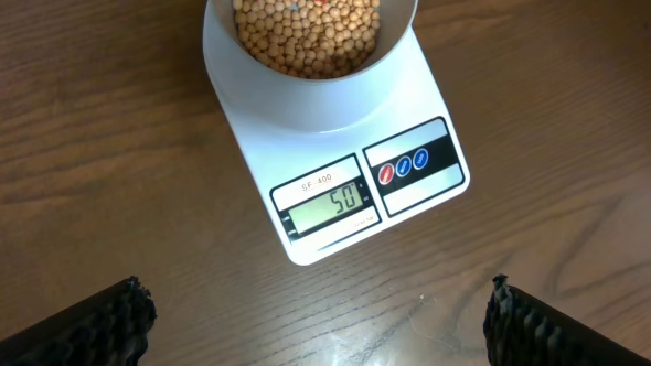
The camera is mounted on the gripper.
wood-grain tabletop pixel: (76, 146)
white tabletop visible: No.
camera range to pixel (98, 275): 25.2 centimeters.
farther object (pixel (468, 310) | the beans at (309, 30)): Pixel (468, 310).
viewer distance to pixel (327, 350): 27.3 centimeters.
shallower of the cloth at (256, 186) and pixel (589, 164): Not in frame.
